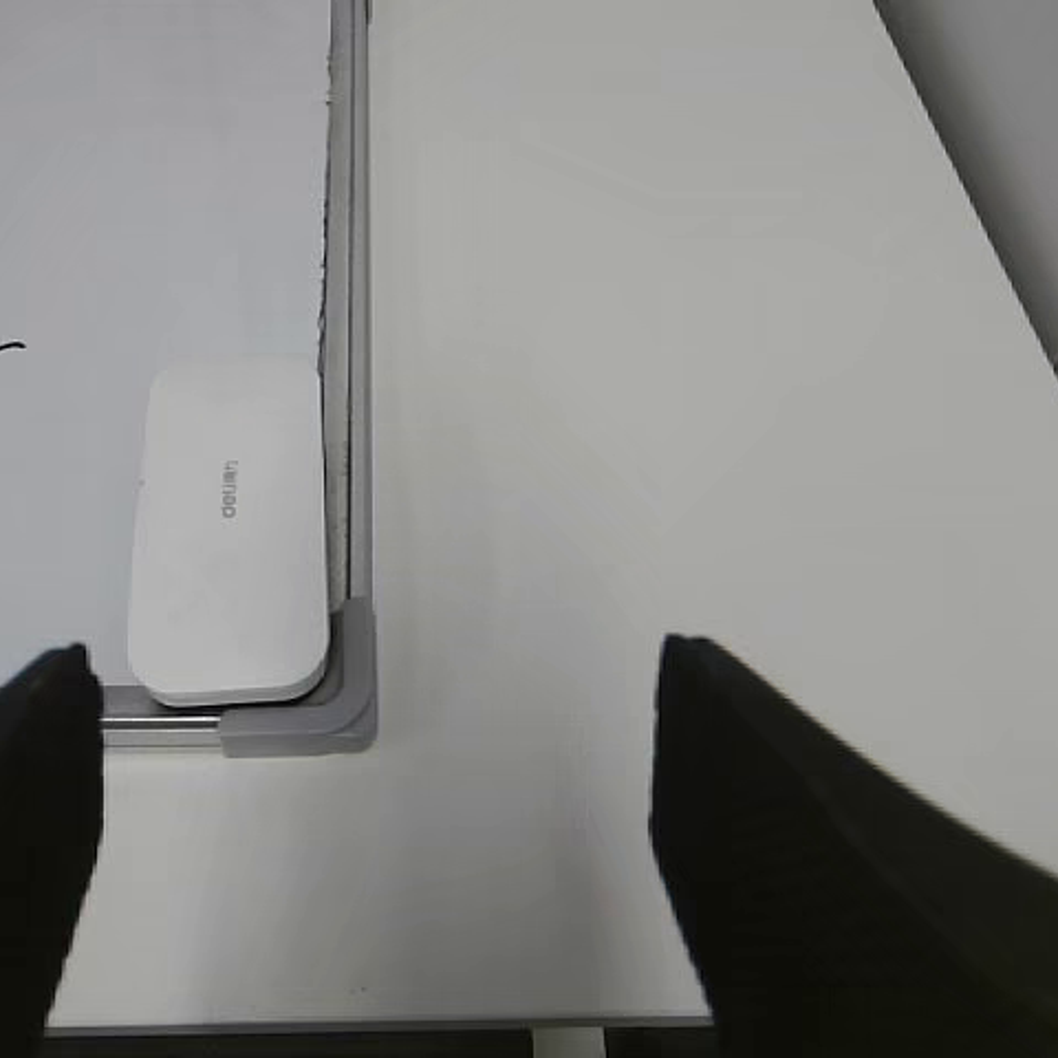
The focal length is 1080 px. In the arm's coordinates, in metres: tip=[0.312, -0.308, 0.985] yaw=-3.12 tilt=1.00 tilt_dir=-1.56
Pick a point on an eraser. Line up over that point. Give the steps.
Eraser: pixel (230, 532)
Where the gripper would land: (351, 988)
Gap right in the image ~ -0.040 m
Gap up in the image ~ 0.139 m
Image right, in the arm's axes = (cos(yaw), sin(yaw)) = (cos(-3.12), sin(-3.12)) = (-1.000, -0.022)
Image up, in the arm's axes = (-sin(yaw), cos(yaw)) = (0.022, -1.000)
Move = gap right * image right + gap up * image up = -0.040 * (-1.000, -0.022) + 0.139 * (0.022, -1.000) = (0.043, -0.138) m
Goal = tip + move = (0.312, -0.308) + (0.043, -0.138) = (0.355, -0.446) m
Distance to move = sqrt(0.043**2 + (-0.138)**2) = 0.145 m
Already lined up (within 0.02 m)? 0.145 >= 0.02, so no
